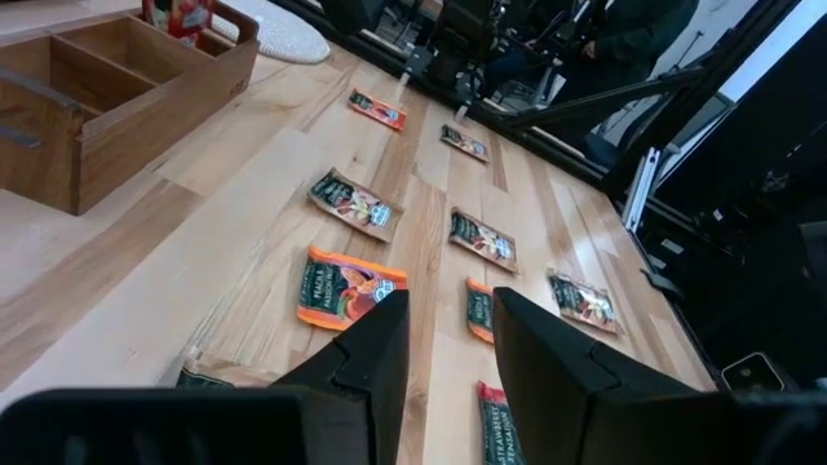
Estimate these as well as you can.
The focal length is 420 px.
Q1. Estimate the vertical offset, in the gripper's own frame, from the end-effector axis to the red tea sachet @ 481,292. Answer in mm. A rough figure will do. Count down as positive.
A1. 105

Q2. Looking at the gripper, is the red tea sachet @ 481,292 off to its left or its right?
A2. right

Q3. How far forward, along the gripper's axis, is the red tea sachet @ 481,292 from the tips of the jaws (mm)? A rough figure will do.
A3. 213

